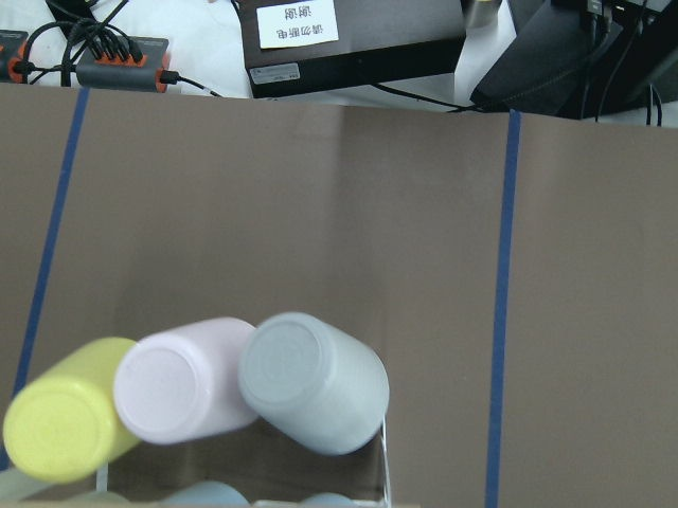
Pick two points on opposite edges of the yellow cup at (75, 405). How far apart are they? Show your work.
Actual span ≈ 6.0 cm
Edges: (51, 368), (112, 460)
Span in pixels = sqrt((112 - 51)^2 + (460 - 368)^2) = 110 px
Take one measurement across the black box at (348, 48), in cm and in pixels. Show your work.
Actual span ≈ 22.3 cm
Edges: (244, 48), (461, 48)
Span in pixels = 461 - 244 = 217 px
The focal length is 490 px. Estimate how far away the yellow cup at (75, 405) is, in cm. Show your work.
Distance = focal length * actual span / span in pixels = 490 * 6.0 / 110 = 26.7 cm
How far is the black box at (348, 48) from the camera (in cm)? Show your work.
Distance = focal length * actual span / span in pixels = 490 * 22.3 / 217 = 50.4 cm
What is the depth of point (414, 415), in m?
0.395
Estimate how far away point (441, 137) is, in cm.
43.5
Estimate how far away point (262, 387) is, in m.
0.253
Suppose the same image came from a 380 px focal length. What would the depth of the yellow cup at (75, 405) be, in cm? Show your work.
Distance = focal length * actual span / span in pixels = 380 * 6.0 / 110 = 20.7 cm
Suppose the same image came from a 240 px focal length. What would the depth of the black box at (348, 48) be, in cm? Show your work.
Distance = focal length * actual span / span in pixels = 240 * 22.3 / 217 = 24.7 cm
